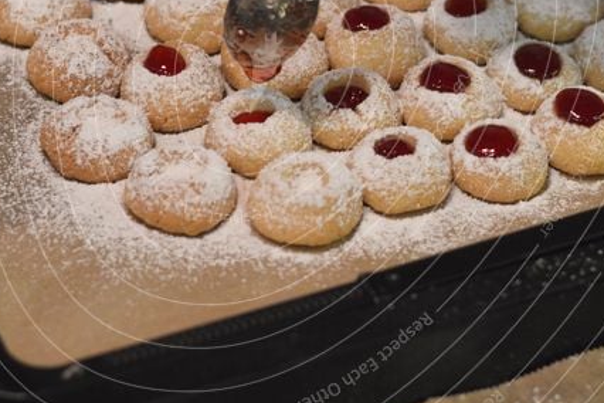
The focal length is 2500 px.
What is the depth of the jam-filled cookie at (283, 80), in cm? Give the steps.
Edge pixels: (221, 73), (327, 61)
Actual size ≈ 3.6 cm
Size in the image = sqrt((327 - 221)^2 + (73 - 61)^2) = 107 px
Depth = focal length * actual size / size in the image = 2500 * 3.6 / 107 = 84.1 cm
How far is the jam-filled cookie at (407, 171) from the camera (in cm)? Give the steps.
Edge pixels: (351, 164), (450, 164)
Actual size ≈ 3.2 cm
Size in the image = 450 - 351 = 99 px
Depth = focal length * actual size / size in the image = 2500 * 3.2 / 99 = 80.8 cm
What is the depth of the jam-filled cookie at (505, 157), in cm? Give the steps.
Edge pixels: (451, 163), (549, 163)
Actual size ≈ 3.2 cm
Size in the image = 549 - 451 = 98 px
Depth = focal length * actual size / size in the image = 2500 * 3.2 / 98 = 81.6 cm
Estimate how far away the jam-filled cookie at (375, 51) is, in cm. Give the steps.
Edge pixels: (327, 26), (424, 57)
Actual size ≈ 3.5 cm
Size in the image = sqrt((424 - 327)^2 + (57 - 26)^2) = 102 px
Depth = focal length * actual size / size in the image = 2500 * 3.5 / 102 = 85.8 cm
